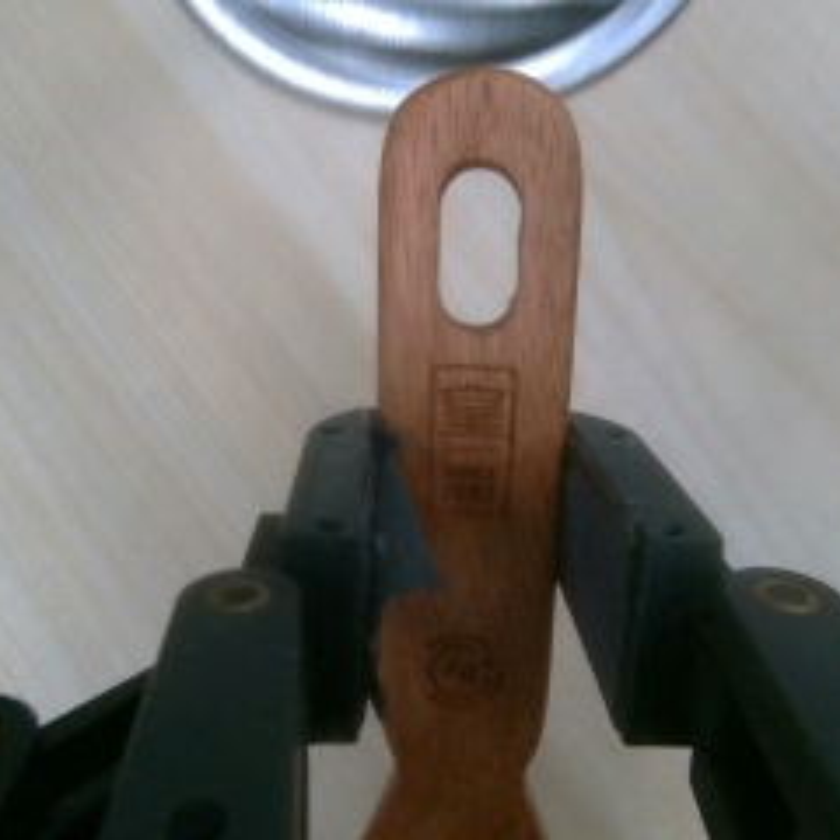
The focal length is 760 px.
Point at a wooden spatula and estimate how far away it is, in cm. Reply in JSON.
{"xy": [474, 379], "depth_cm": 8.9}
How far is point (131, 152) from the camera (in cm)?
18.6
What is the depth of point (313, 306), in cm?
18.1
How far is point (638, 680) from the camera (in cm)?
7.4
